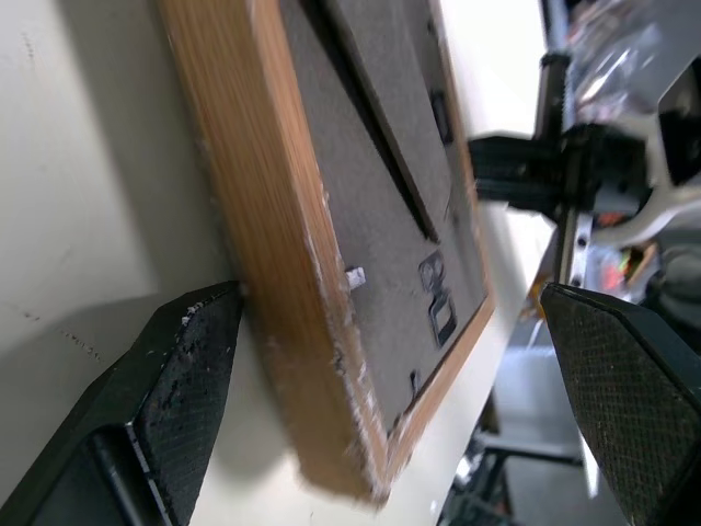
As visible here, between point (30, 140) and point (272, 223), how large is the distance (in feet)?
0.140

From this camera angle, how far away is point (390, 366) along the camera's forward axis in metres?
0.110

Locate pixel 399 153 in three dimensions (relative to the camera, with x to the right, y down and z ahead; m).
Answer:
(0.013, -0.031, 0.121)

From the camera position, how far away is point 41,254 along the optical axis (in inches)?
2.81

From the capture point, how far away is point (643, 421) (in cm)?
6.4

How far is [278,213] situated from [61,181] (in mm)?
38

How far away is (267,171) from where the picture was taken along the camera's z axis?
0.267 ft

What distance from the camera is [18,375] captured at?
67mm

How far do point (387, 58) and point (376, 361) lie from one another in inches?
3.13

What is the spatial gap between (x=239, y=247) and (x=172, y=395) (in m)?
0.036

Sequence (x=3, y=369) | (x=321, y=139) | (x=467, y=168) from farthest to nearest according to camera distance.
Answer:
(x=467, y=168) → (x=321, y=139) → (x=3, y=369)

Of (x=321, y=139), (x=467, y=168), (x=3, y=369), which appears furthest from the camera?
(x=467, y=168)

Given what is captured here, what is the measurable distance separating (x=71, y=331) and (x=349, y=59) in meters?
0.085

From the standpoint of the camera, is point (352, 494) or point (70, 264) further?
point (352, 494)

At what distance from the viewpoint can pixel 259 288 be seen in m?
0.092

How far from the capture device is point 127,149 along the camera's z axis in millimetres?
85

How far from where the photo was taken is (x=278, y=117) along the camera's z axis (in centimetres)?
7.7

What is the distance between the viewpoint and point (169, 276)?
90 millimetres

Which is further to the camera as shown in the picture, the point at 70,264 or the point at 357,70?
the point at 357,70

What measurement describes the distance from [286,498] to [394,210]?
82 millimetres

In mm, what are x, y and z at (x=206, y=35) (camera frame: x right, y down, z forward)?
(-27, -43, 80)

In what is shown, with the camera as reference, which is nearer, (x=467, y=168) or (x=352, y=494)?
(x=352, y=494)

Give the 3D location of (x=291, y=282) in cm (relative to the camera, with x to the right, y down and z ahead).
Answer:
(-1.2, 0.3, 8.6)
